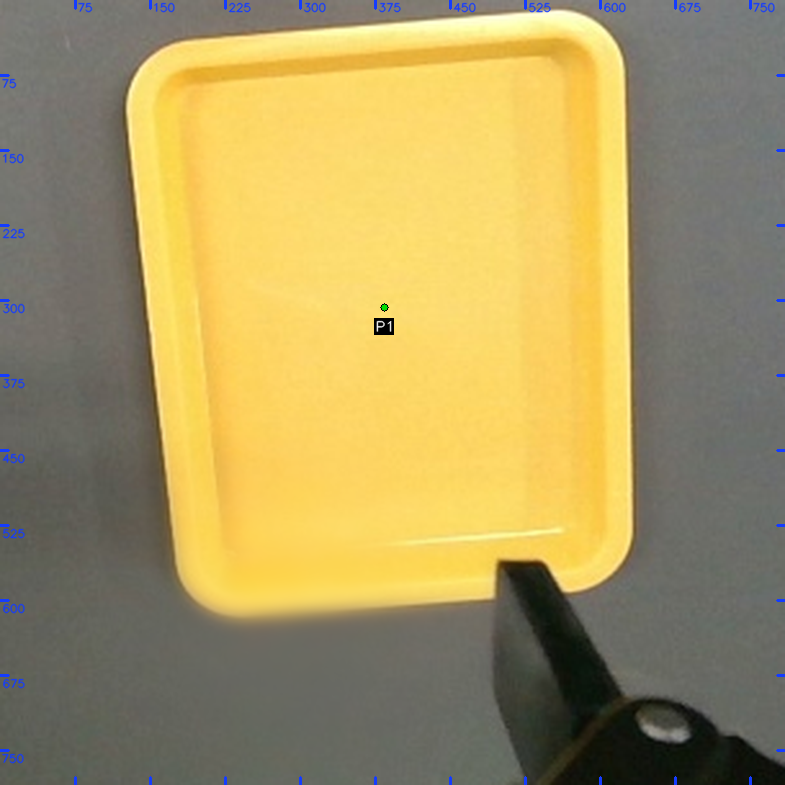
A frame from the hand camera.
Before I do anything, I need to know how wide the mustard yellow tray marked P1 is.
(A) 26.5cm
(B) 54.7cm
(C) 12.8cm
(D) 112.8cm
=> A
